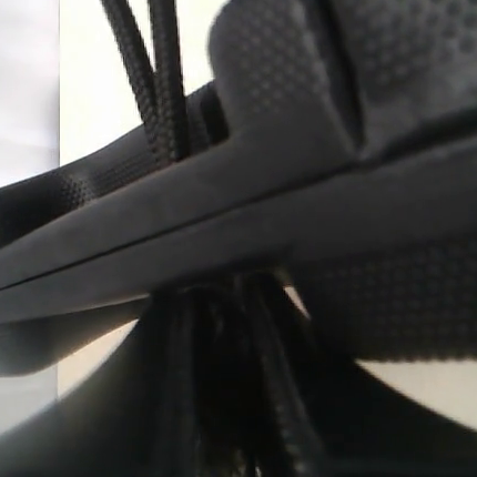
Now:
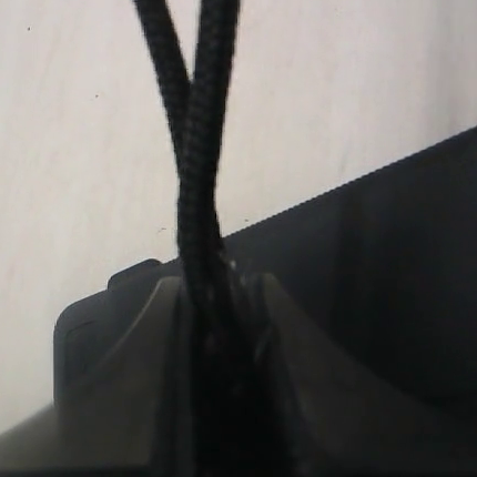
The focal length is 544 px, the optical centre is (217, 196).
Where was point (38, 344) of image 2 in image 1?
hidden
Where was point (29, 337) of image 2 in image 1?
hidden
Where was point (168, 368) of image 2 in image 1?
on the gripper
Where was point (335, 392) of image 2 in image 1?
on the gripper
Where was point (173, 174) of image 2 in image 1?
hidden
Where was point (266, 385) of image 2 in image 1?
on the gripper
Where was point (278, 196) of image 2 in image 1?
hidden
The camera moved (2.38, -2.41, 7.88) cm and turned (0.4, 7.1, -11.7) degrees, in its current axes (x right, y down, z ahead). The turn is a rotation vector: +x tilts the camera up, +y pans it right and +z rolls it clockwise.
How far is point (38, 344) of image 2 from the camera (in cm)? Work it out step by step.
Same point in image 1: hidden, so can't triangulate
Depth by eye: about 33.1 cm
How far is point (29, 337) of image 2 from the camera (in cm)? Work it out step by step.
Same point in image 1: hidden, so can't triangulate
Depth by eye: about 33.8 cm
